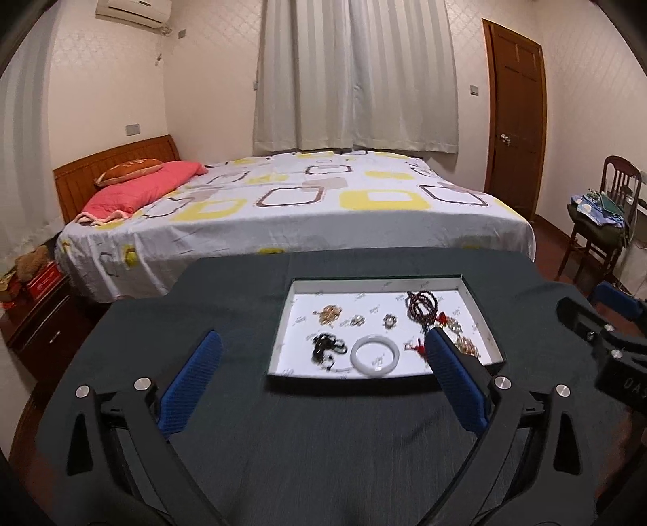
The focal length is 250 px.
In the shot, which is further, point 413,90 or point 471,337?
point 413,90

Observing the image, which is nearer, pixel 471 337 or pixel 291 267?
pixel 471 337

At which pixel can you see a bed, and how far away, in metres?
(283, 211), 0.692 metres

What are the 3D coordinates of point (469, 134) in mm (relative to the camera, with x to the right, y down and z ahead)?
(1261, -1102, 1689)

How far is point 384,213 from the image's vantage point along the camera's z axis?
2.052ft

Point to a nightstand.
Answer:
(37, 316)

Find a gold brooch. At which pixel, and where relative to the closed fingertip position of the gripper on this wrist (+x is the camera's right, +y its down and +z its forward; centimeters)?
(330,314), offset (1.1, 5.4, 28.2)

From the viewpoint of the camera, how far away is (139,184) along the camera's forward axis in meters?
1.009

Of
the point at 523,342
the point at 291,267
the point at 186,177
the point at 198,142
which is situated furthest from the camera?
the point at 198,142

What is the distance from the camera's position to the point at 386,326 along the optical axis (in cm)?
38.2

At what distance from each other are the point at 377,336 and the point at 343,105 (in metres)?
1.775

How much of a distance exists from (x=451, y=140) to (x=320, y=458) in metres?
2.184

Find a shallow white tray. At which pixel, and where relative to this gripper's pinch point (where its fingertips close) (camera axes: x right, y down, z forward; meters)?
[283,324], offset (-0.063, 0.065, 0.252)

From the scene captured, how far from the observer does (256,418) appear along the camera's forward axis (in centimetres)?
25.6

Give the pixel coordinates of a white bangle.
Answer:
(375,354)

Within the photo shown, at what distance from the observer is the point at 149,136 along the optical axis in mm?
1519

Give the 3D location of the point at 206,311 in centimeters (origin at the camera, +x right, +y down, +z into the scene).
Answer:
(-22.3, 9.5, 42.9)

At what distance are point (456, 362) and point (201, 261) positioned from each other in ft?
2.245

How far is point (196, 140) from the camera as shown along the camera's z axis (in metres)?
1.820

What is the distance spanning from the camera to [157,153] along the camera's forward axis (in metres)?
1.605

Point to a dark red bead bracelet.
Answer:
(423,306)

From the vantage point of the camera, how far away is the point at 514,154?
169.7 centimetres

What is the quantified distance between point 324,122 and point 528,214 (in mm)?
2330
